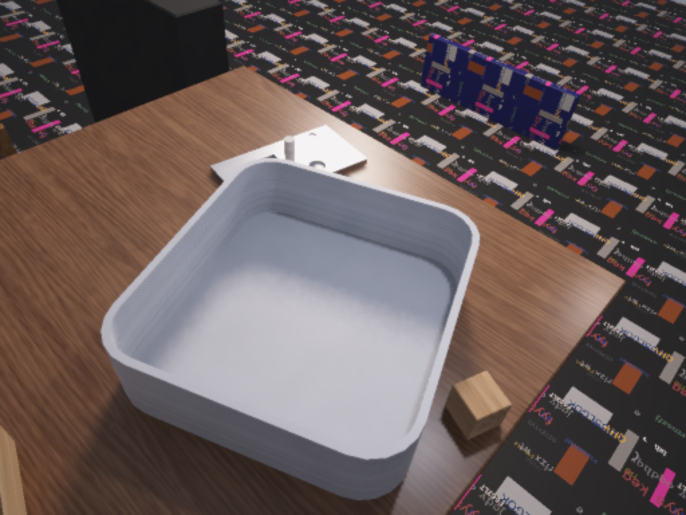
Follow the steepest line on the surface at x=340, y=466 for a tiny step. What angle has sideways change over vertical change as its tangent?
0°
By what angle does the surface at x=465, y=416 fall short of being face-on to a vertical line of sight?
89°
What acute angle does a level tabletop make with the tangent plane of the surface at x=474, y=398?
0°
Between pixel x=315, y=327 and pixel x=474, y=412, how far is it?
18.2 cm
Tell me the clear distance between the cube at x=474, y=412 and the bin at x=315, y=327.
1.4 cm
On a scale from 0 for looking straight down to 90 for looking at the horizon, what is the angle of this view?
44°
